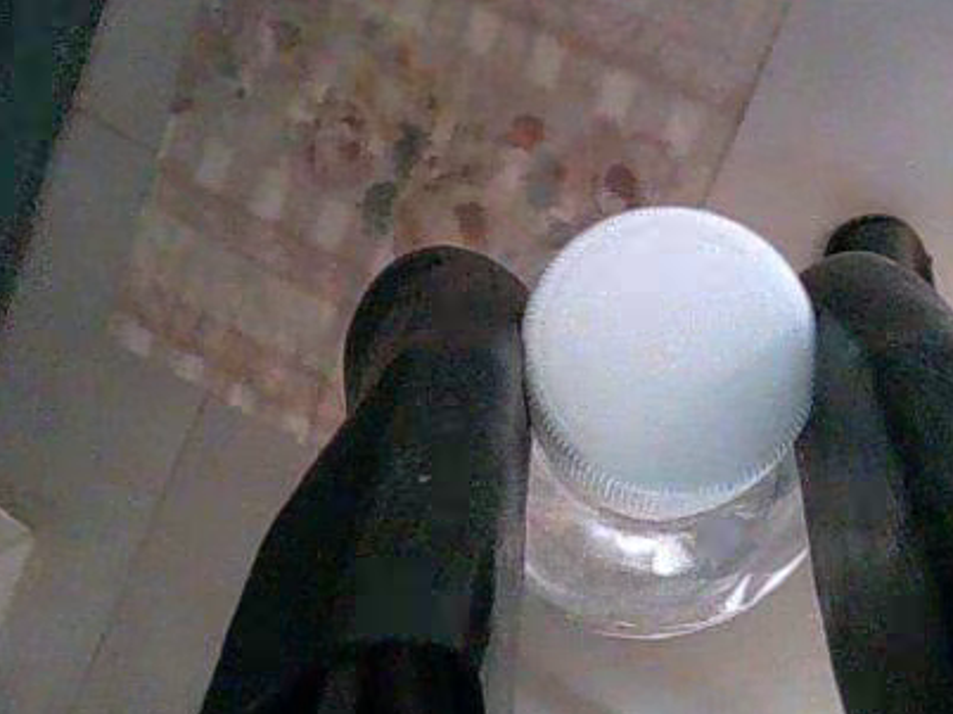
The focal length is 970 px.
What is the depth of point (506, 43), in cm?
67.6
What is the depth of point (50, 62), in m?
0.713
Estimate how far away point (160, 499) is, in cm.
80.3
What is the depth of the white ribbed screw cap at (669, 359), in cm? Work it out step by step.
Real span ≈ 2.9 cm
Edges: (669, 209), (669, 515)
Span in the image = 515 − 209 = 306 px
Depth = focal length × real span / span in the image = 970 × 2.9 / 306 = 9.2 cm
